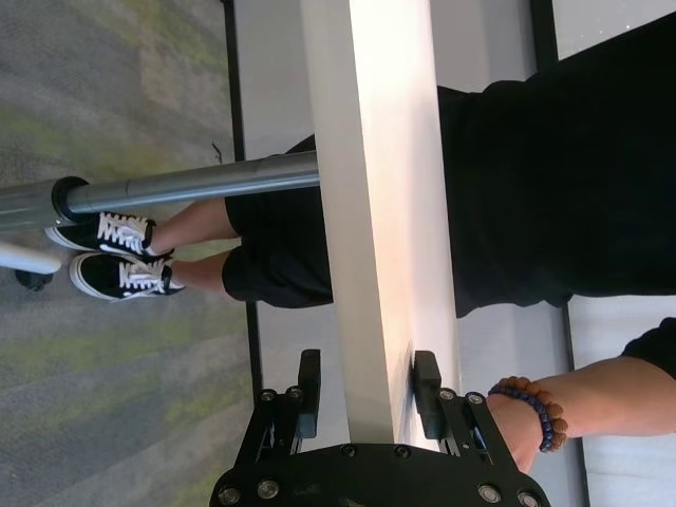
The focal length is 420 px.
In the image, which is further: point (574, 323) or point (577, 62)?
point (574, 323)

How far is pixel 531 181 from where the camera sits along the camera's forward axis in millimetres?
551

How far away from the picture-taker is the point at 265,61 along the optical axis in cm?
148.7

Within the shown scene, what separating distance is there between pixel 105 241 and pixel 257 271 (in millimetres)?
394

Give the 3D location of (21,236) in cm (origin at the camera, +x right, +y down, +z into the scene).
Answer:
(-62.7, -3.9, 81.8)

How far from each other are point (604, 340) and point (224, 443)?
1.141 meters

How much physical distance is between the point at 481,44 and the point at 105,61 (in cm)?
102.0

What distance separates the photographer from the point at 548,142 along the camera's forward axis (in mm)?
534

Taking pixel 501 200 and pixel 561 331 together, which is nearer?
pixel 501 200

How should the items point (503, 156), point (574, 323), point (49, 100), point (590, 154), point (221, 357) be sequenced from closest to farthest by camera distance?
point (590, 154), point (503, 156), point (49, 100), point (574, 323), point (221, 357)

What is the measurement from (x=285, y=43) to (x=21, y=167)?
95.7 cm

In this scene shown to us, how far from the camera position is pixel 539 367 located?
1.131m

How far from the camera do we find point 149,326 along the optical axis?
108.7 cm

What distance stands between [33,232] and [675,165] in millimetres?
1064

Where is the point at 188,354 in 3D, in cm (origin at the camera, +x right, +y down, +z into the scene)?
(-43.6, 28.8, 121.2)

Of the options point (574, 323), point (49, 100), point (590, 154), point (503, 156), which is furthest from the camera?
point (574, 323)

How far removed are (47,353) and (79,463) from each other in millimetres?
251

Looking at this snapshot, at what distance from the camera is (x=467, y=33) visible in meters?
1.213

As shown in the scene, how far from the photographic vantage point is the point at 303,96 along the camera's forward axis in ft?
4.694

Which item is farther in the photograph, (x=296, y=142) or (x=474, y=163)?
(x=296, y=142)

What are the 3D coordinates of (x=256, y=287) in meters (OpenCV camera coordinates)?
(-0.156, 0.062, 0.799)

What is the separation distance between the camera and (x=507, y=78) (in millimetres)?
1178

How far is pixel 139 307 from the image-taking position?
1.064m
